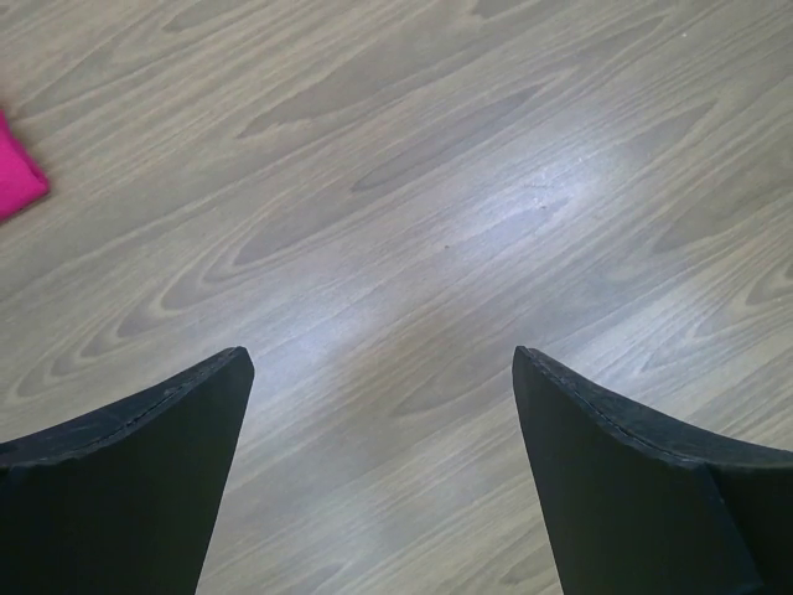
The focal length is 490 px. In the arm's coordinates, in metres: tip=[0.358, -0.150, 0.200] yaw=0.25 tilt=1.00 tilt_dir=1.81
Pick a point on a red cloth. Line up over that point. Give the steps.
Red cloth: at (22, 182)
Where the gripper would land: (388, 358)
Offset right in the image ≈ -0.236 m
Offset up in the image ≈ 0.115 m
Image right, in the arm's axes = (cos(yaw), sin(yaw)) = (cos(0.25), sin(0.25)) = (0.969, 0.247)
Image up, in the arm's axes = (-sin(yaw), cos(yaw)) = (-0.247, 0.969)
Move = offset right × image right + offset up × image up = -0.236 × (0.969, 0.247) + 0.115 × (-0.247, 0.969) = (-0.257, 0.053) m
Goal = tip + move = (0.358, -0.150) + (-0.257, 0.053) = (0.101, -0.097) m
Distance to move = √((-0.257)² + 0.053²) = 0.262 m
Lined up already (within 0.02 m)? 0.262 ≥ 0.02, so no
